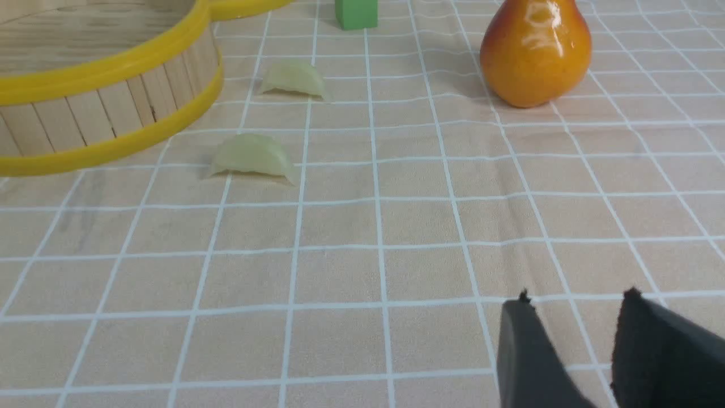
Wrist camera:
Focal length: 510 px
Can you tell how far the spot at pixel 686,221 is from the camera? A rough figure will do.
12 inches
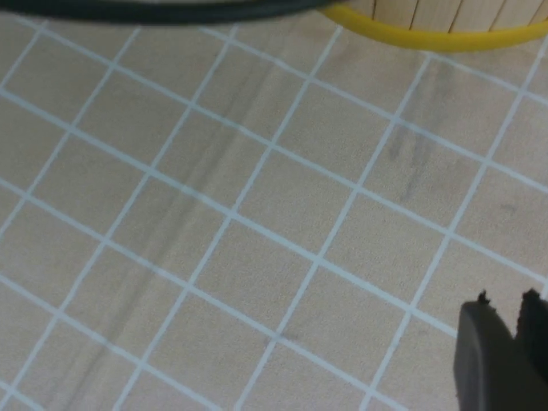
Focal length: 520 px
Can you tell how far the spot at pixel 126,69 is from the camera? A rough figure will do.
11 inches
